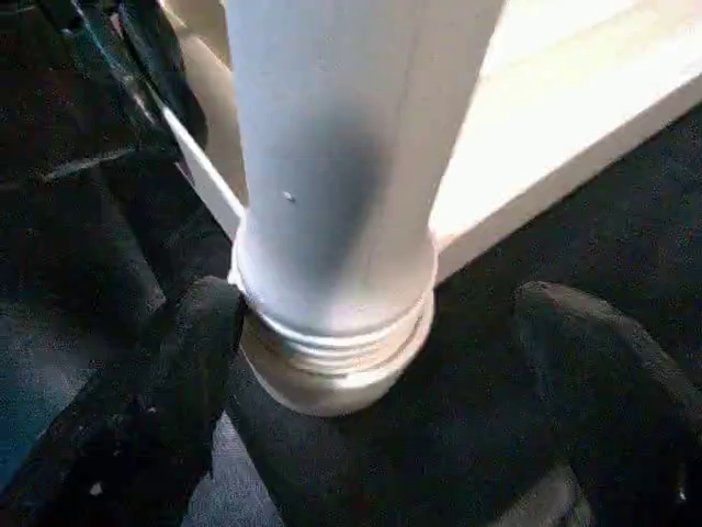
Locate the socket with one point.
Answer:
(335, 379)

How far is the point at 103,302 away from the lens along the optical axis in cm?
14.3
